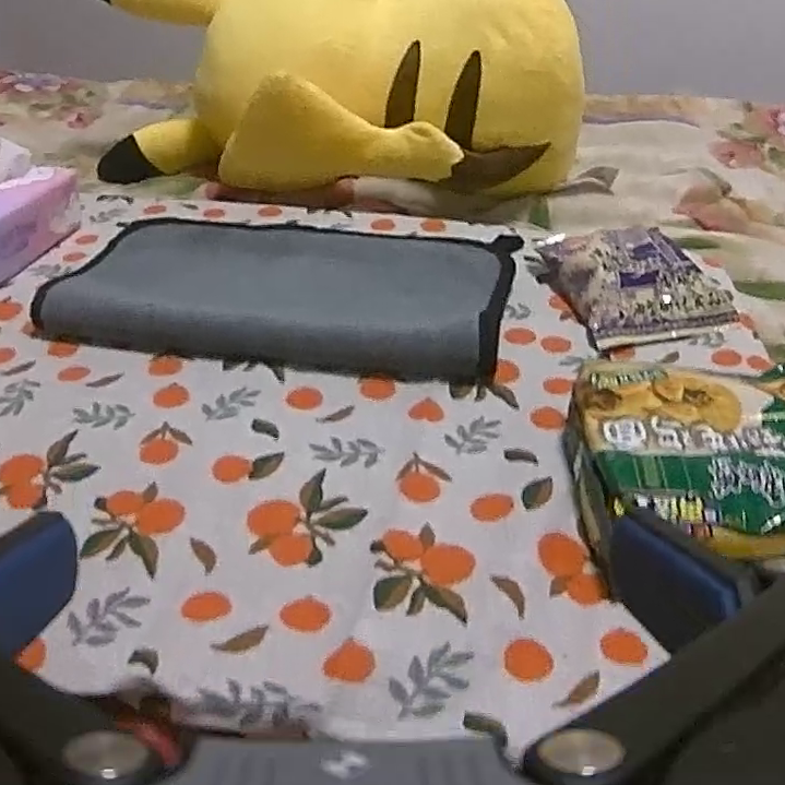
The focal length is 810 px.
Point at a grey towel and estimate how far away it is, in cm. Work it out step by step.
Pixel: (292, 294)
Edges: (45, 283), (503, 309)
Size in pixels = sqrt((503 - 45)^2 + (309 - 283)^2) = 459 px
Physical size: about 30.1 cm
Distance = focal length * physical size / size in pixels = 810 * 30.1 / 459 = 53.1 cm
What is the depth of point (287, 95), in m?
0.65
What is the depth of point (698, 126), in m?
0.93
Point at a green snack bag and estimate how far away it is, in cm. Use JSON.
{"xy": [735, 456], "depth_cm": 34.6}
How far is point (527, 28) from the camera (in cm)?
67.3
